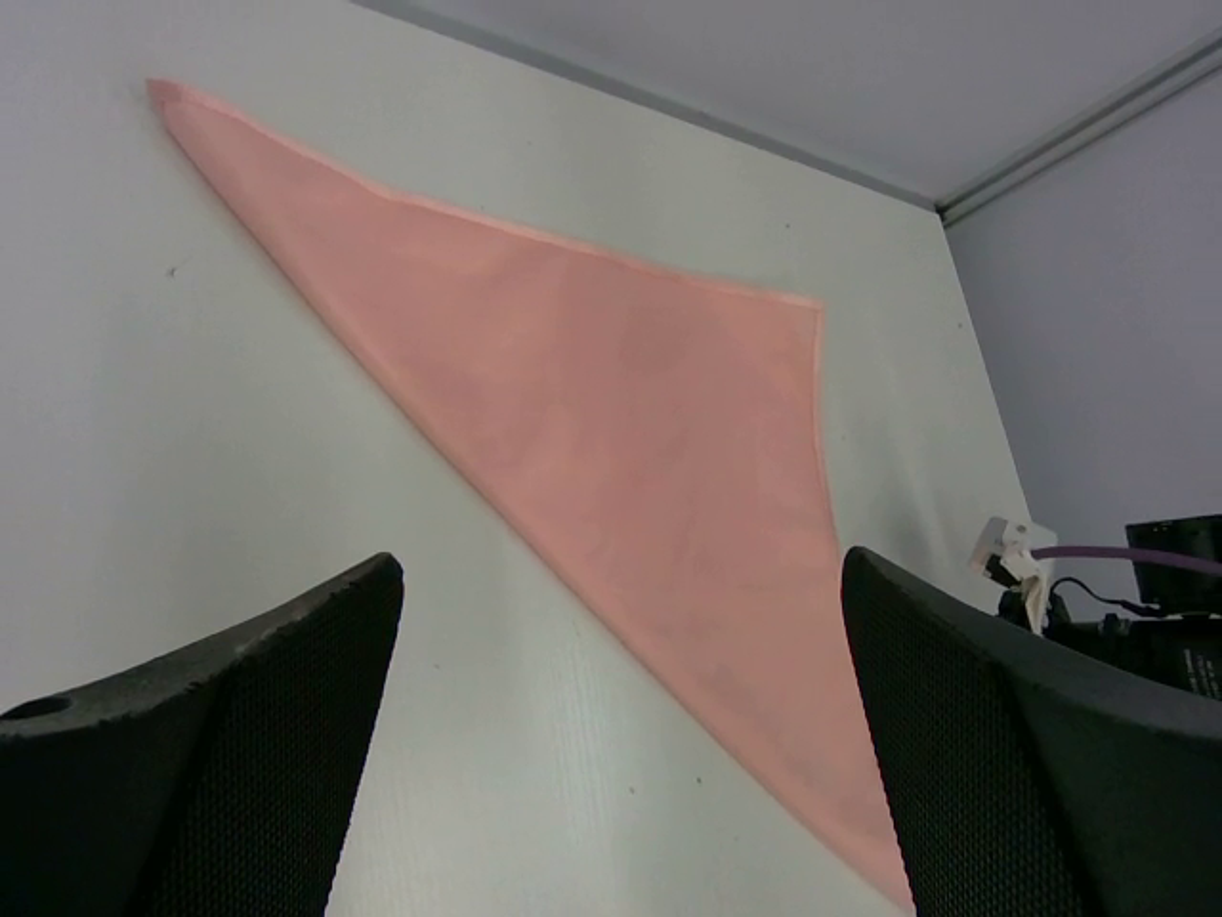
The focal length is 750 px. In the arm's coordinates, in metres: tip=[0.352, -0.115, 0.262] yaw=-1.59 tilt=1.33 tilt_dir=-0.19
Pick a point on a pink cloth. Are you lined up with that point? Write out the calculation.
Pink cloth: at (625, 402)
Where the gripper would land if lowered vertically: (309, 678)
Error right in the picture ≈ 0.170 m
Error up in the picture ≈ 0.186 m
Picture right, in the arm's axes = (cos(yaw), sin(yaw)) = (cos(-1.59), sin(-1.59)) = (-0.019, -1.000)
Picture up, in the arm's axes = (-sin(yaw), cos(yaw)) = (1.000, -0.019)
Move = error right × picture right + error up × picture up = 0.170 × (-0.019, -1.000) + 0.186 × (1.000, -0.019) = (0.183, -0.174) m
Target = tip + move = (0.352, -0.115) + (0.183, -0.174) = (0.535, -0.289) m
Length of the move = √(0.183² + (-0.174)²) = 0.253 m
Lined up (within 0.02 m)? 0.253 ≥ 0.02, so no
